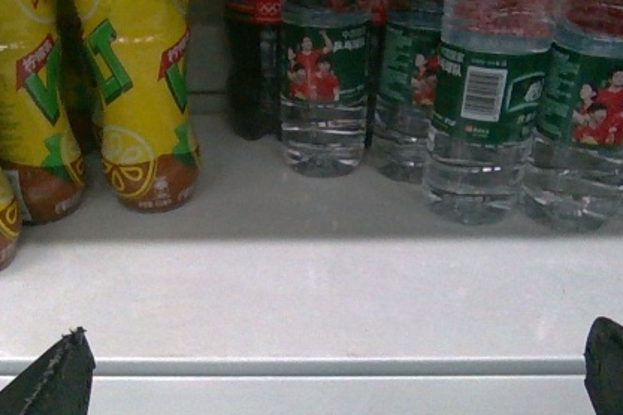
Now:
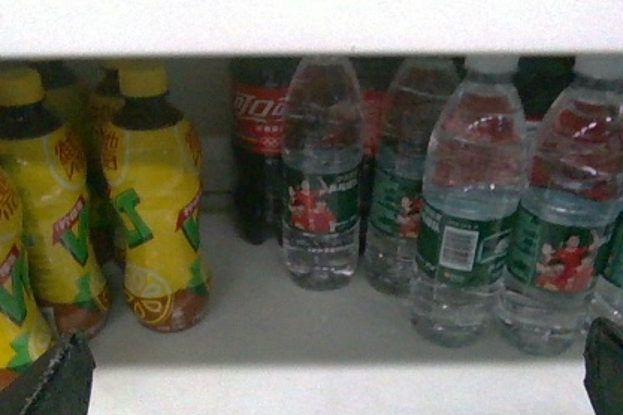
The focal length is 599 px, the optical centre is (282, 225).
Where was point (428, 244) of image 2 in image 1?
[447, 94]
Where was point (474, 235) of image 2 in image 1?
[502, 74]
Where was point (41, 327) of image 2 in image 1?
[0, 180]
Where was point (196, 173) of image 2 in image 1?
[182, 11]
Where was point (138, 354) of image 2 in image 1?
[116, 230]
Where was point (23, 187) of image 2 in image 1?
out of view
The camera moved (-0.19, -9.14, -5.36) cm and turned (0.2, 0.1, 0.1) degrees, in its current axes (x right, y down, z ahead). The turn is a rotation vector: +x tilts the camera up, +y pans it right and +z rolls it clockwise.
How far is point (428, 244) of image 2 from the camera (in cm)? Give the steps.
Same point in image 1: (447, 94)
Lens distortion: small
With the camera's turn undone = (447, 94) rotated by (-0.2, -0.1, -0.1) degrees = (446, 96)
Parallax in y = 96 - 244 = -148 px
Pixels from centre = 96 - 225 = -129 px
Depth = (focal length × move down - pixels from centre × move ahead) / parallax = (599 × (-9.14) - (-129) × (-5.36)) / (-148) = (-5474.86 - 691.44) / (-148) = -6166.3 / (-148) = 41.7 cm
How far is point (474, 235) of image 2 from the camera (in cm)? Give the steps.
Same point in image 1: (502, 74)
Lens distortion: small
With the camera's turn undone = (502, 74) rotated by (-0.2, -0.1, -0.1) degrees = (500, 76)
Parallax in y = 76 - 235 = -159 px
Pixels from centre = 76 - 225 = -149 px
Depth = (focal length × move down - pixels from centre × move ahead) / parallax = (599 × (-9.14) - (-149) × (-5.36)) / (-159) = (-5474.86 - 798.64) / (-159) = -6273.5 / (-159) = 39.5 cm
